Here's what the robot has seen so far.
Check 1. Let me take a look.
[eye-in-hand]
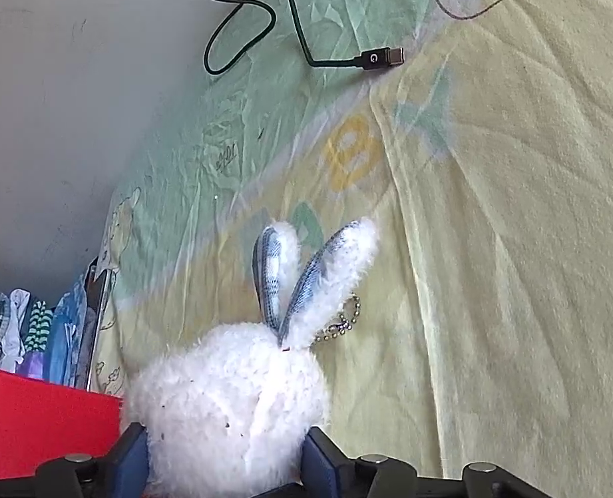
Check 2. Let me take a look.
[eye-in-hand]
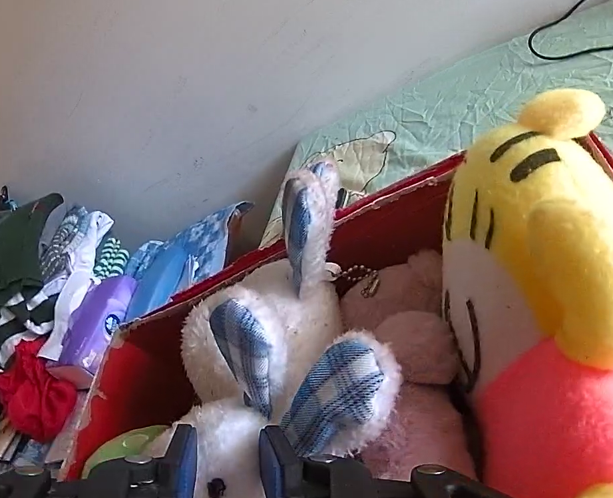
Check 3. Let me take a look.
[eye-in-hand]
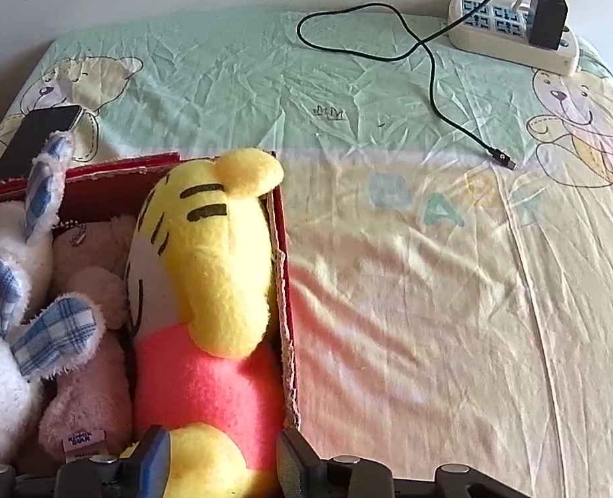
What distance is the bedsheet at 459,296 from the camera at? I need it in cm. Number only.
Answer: 37.1
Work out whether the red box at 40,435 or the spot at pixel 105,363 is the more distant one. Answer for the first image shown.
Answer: spot at pixel 105,363
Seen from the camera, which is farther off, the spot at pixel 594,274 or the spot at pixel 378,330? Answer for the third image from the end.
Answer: spot at pixel 378,330
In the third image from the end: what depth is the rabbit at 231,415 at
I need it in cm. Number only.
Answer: 12.4
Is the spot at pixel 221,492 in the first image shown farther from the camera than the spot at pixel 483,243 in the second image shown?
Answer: no
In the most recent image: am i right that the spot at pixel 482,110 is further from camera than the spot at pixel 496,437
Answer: yes
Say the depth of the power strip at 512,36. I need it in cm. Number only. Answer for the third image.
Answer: 53.2
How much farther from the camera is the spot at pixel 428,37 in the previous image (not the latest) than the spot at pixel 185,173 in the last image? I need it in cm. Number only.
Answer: 34.7
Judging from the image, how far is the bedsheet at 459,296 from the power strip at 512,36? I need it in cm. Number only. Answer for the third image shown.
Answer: 36.5
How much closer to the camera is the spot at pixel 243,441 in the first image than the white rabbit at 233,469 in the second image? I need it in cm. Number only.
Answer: 2.7
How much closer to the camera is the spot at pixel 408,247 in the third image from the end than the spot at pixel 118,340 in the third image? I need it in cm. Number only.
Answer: 3.9
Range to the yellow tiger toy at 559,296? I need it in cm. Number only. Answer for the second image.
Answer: 11.6
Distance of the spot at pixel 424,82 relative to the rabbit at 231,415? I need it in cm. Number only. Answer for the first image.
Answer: 16.6
